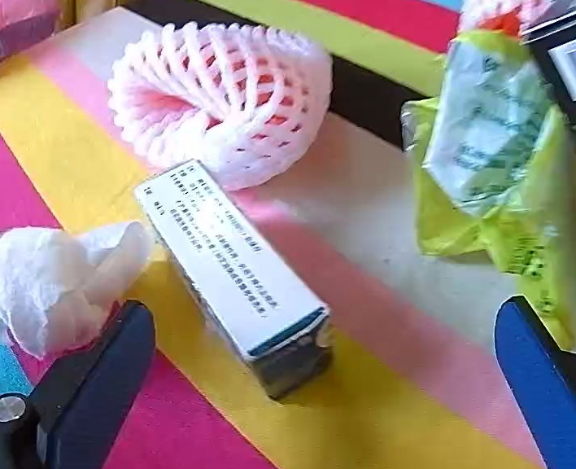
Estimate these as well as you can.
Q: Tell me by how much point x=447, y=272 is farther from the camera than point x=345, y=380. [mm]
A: 23 mm.
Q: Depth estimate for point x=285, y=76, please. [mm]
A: 171 mm.
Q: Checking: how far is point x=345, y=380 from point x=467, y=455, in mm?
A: 43 mm.
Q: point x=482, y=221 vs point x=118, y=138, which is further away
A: Point x=118, y=138.
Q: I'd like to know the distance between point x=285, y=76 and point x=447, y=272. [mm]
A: 89 mm.
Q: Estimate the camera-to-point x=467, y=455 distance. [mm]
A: 127 mm.
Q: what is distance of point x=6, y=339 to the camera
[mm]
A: 144 mm.
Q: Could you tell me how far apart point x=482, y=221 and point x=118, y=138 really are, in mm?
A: 173 mm.
